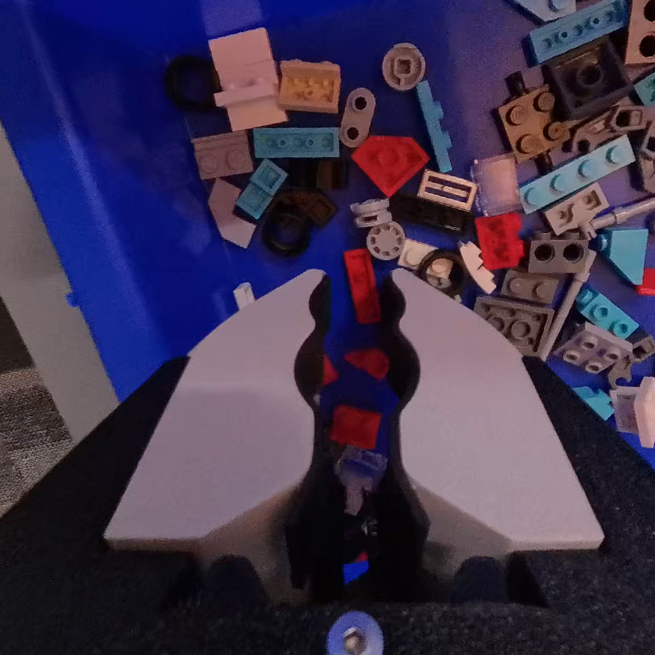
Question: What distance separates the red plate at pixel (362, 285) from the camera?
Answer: Close to 14.8 centimeters.

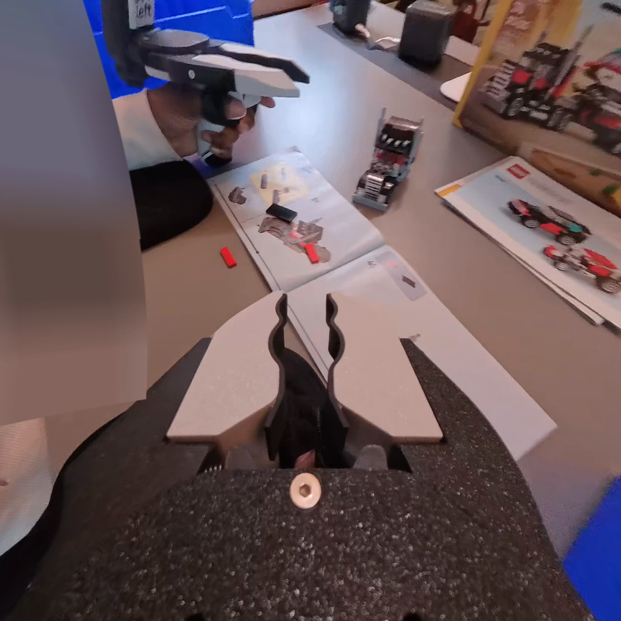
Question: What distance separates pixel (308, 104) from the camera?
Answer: Close to 39.8 centimeters.

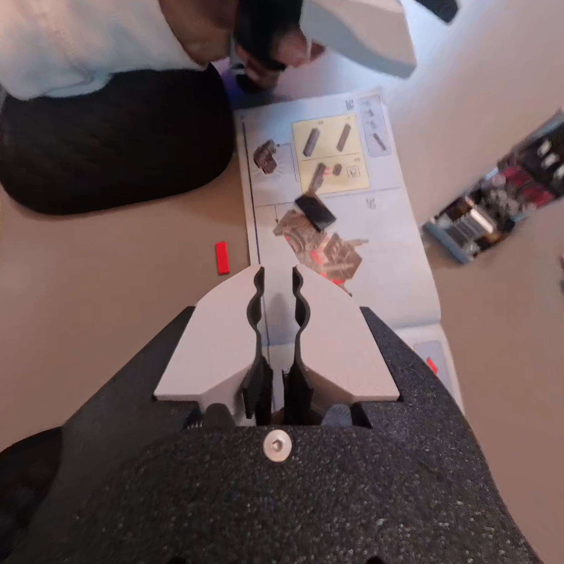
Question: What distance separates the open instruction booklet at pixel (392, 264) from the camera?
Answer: Close to 17.2 centimeters.

